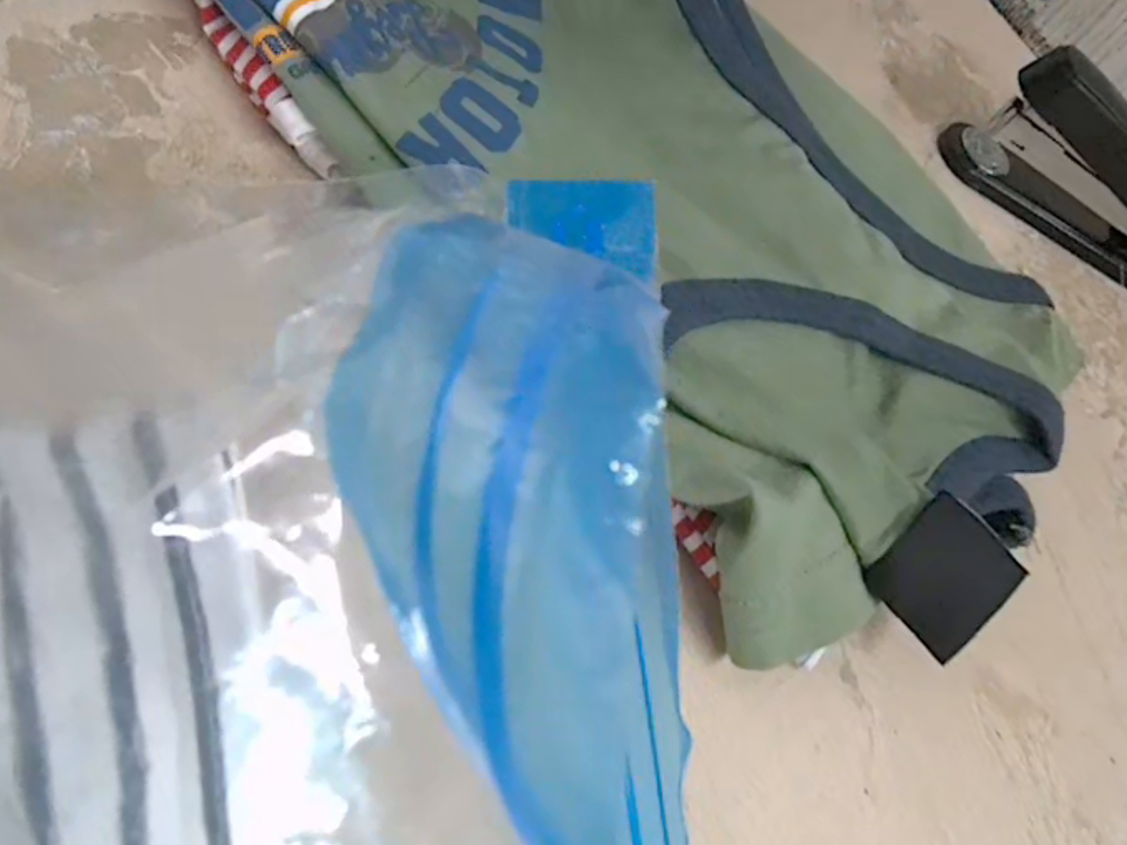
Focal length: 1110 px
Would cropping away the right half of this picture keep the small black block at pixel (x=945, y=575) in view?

no

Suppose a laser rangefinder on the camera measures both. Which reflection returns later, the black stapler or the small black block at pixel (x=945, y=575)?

the black stapler

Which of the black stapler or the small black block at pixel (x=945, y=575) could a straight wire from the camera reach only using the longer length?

the black stapler

